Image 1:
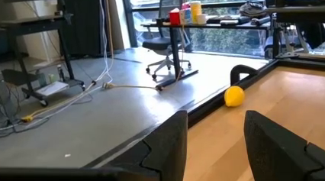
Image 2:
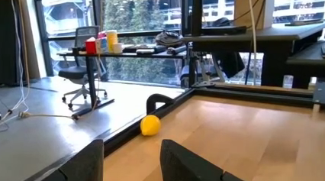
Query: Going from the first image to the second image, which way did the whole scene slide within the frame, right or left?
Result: left
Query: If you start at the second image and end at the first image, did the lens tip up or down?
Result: down
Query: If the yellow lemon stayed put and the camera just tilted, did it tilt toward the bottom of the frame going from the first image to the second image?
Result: no
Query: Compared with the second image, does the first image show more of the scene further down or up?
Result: down
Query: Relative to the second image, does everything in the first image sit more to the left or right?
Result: right
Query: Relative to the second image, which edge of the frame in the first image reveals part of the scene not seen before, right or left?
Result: left
